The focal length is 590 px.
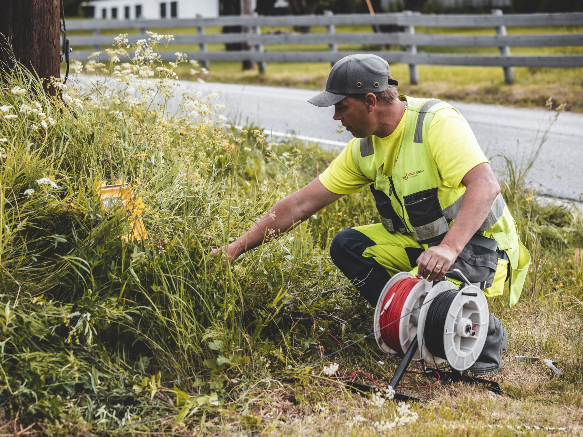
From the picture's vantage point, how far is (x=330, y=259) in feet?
13.2

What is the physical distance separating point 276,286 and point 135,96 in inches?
79.3

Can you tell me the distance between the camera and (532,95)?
1070cm

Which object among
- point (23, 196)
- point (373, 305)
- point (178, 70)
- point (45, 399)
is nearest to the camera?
point (45, 399)

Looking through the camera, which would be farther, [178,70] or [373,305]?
[178,70]

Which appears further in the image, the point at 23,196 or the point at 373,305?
the point at 373,305

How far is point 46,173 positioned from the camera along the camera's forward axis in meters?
3.24

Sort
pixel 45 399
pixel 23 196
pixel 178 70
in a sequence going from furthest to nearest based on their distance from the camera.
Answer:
pixel 178 70 → pixel 23 196 → pixel 45 399

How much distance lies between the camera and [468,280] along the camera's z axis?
3387 millimetres

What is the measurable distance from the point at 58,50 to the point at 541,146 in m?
5.75

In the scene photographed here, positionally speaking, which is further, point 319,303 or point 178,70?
point 178,70

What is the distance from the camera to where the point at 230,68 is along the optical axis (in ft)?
61.7

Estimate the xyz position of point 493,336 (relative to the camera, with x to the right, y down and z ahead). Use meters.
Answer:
(1.18, 0.69, 3.44)

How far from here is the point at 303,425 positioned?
2826 millimetres

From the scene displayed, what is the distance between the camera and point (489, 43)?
12.1 m

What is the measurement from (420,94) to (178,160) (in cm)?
850

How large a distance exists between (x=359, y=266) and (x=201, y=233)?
3.38 feet

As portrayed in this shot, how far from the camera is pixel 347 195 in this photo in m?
5.60

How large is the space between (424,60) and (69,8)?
139ft

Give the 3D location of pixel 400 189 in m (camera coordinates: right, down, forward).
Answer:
(0.64, -0.17, 3.46)

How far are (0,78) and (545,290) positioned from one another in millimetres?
4251

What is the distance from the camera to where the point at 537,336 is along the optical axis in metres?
3.82

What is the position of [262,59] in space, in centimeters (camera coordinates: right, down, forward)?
(-77, -416, 1537)
